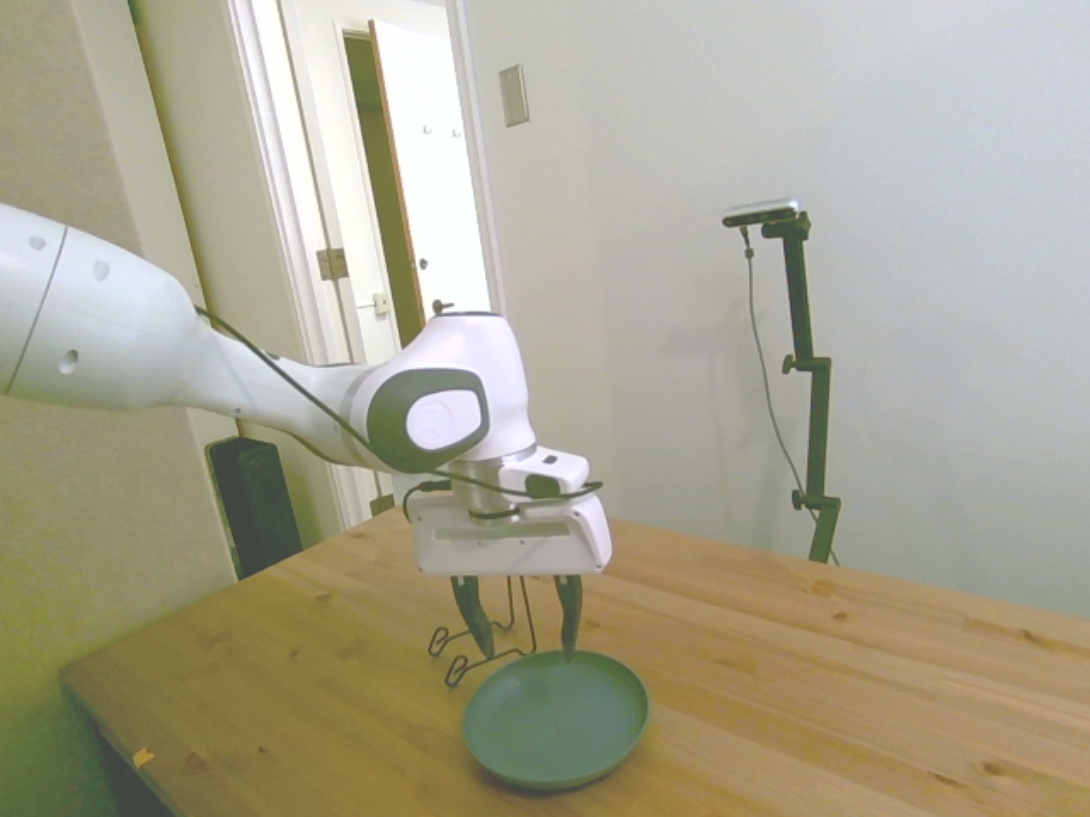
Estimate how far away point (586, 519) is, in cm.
59.7
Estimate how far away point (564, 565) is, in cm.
62.2
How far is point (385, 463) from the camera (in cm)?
52.8
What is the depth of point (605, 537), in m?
0.62
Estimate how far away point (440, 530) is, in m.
0.66
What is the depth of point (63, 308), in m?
0.37
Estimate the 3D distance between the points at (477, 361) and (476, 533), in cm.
17.8
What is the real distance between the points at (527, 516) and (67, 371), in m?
0.37
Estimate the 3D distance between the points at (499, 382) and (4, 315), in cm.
34.2
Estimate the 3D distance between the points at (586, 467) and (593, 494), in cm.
2.6
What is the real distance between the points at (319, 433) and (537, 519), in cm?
21.2
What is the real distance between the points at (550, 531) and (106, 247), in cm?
40.7
